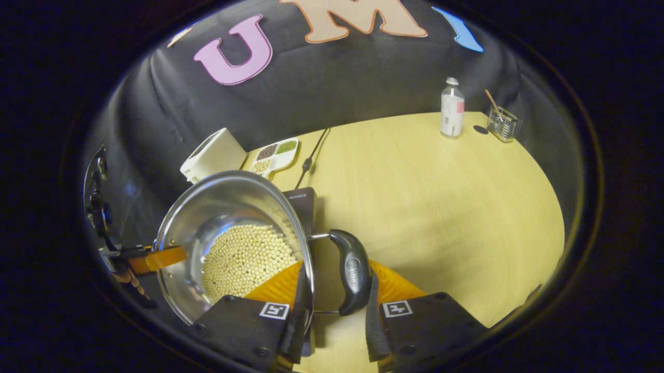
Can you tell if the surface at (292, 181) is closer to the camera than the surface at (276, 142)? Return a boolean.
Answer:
True
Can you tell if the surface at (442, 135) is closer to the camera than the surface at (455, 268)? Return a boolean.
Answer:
False
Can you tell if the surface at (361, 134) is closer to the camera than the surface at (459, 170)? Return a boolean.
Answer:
False
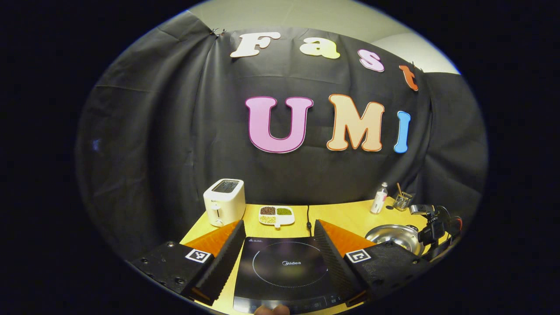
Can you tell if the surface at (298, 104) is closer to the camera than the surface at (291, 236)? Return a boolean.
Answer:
False
